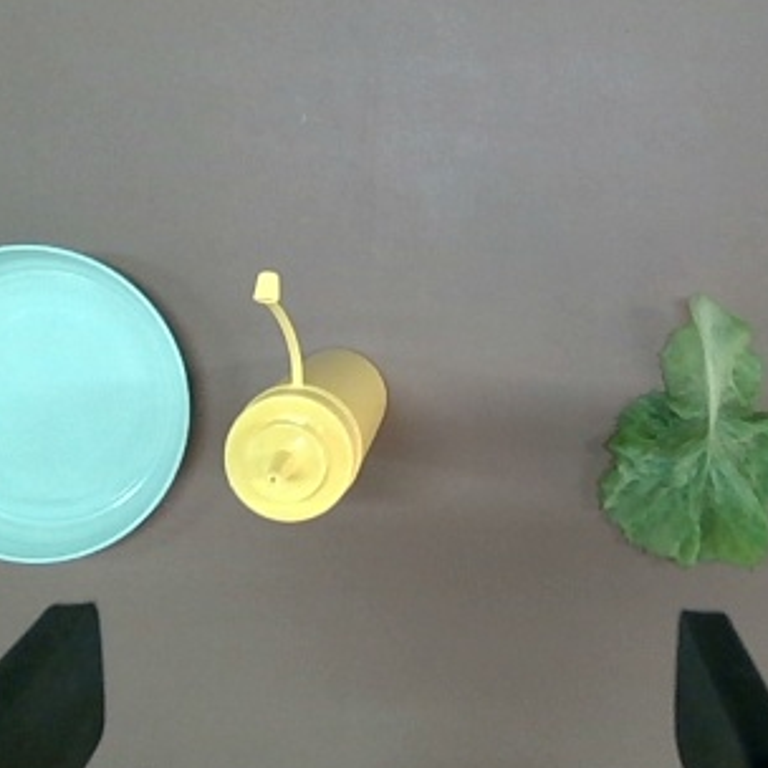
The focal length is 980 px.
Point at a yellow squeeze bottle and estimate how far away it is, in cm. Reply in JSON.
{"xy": [296, 445], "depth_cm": 44.9}
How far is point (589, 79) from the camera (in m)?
0.61
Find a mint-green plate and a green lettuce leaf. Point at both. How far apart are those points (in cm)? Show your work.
Mint-green plate: at (29, 370), depth ≈ 61.6 cm
Green lettuce leaf: at (696, 476), depth ≈ 61.0 cm
Difference across the image ≈ 42.5 cm
Depth difference = 61.6 - 61.0 = 0.6 cm
Total distance = √(difference across the image² + depth difference²) = √(42.5² + 0.6²) = 42.5 cm
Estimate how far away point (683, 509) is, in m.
0.61
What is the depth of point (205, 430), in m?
0.63
